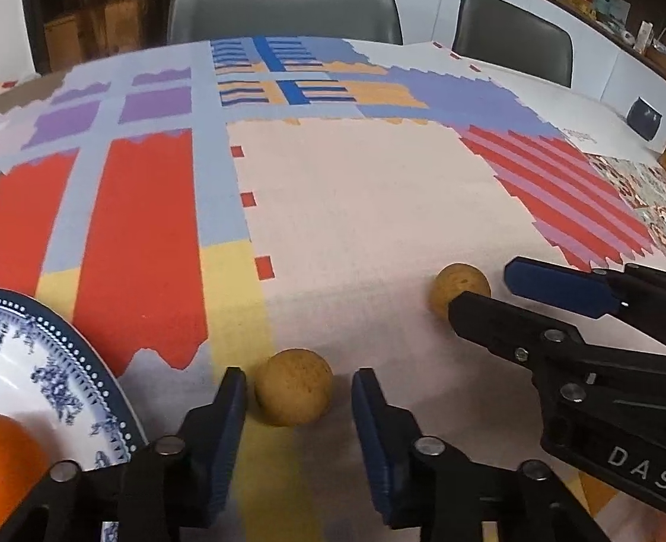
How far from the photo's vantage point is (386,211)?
20.2 centimetres

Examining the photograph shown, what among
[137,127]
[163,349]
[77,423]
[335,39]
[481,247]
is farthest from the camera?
[335,39]

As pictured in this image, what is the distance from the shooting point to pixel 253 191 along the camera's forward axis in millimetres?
196

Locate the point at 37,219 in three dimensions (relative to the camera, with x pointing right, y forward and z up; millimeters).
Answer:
(-170, 160, 32)

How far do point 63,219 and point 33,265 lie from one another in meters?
0.035

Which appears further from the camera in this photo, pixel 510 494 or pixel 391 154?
pixel 391 154

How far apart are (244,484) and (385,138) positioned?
0.241 metres

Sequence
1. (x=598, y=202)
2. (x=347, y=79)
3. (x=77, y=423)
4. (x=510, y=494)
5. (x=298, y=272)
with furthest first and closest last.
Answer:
(x=347, y=79), (x=598, y=202), (x=298, y=272), (x=77, y=423), (x=510, y=494)

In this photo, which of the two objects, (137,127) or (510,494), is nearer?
(510,494)

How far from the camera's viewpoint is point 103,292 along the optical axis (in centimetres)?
13.9

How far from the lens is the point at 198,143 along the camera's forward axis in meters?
0.222

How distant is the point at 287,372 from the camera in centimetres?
10.9

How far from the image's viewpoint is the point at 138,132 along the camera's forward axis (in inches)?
8.90

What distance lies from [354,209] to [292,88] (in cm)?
17.3

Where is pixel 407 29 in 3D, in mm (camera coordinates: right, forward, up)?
(243, 926, 735)

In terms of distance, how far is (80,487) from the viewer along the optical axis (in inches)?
2.14

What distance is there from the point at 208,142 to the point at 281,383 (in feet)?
0.594

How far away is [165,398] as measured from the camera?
0.382ft

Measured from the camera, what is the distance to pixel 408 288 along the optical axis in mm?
168

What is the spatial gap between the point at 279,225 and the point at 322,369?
90mm

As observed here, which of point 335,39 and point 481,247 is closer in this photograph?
point 481,247

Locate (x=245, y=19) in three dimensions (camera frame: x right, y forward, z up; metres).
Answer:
(-0.116, 0.422, 0.362)
